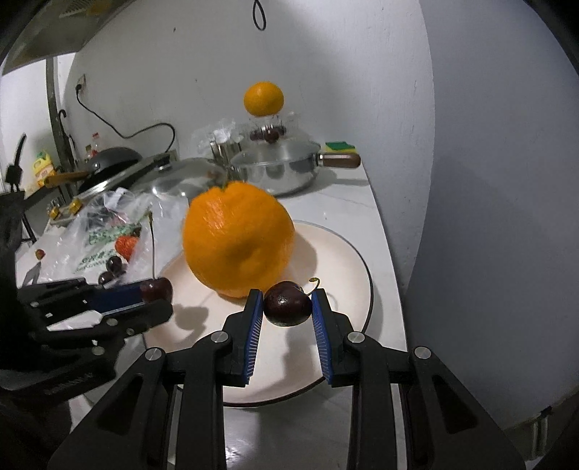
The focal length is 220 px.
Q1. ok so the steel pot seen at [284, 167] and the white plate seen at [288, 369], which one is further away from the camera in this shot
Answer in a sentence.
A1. Depth comparison of the steel pot seen at [284, 167] and the white plate seen at [288, 369]: the farther is the steel pot.

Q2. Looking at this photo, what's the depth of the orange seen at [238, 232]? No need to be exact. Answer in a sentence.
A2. In this image, the depth of the orange seen at [238, 232] is roughly 14 centimetres.

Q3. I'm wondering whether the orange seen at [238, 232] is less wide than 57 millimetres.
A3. no

